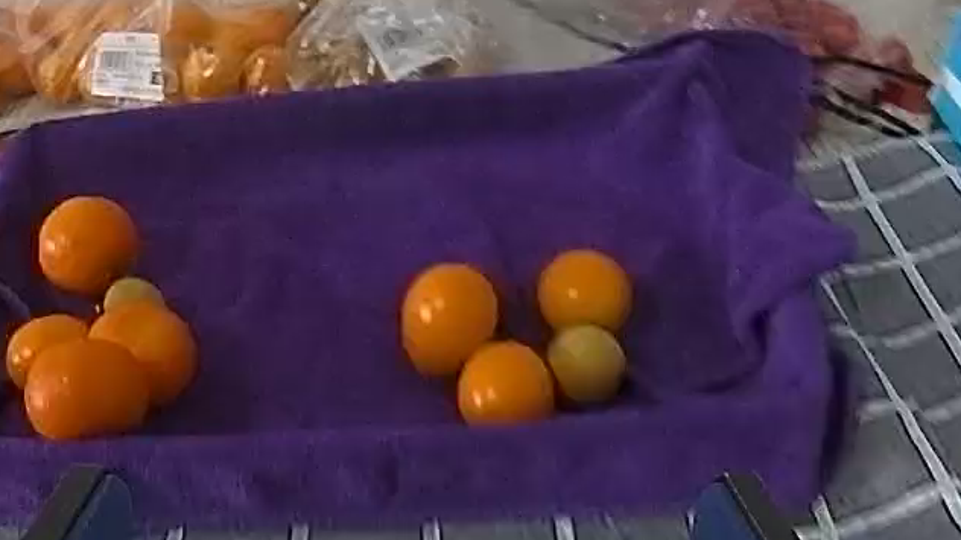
> A tally swapped the sizes of the two items. Which item, the big orange fruit seen at 450,304 or the purple towel seen at 289,222, did it record as the small one?
the purple towel
> Where would you grab the purple towel seen at 289,222, its left or right side, to pull it in toward the middle of the image?
right
> If told to leave out the wider object, which of the purple towel seen at 289,222 or the big orange fruit seen at 450,304 would you keep?
the big orange fruit
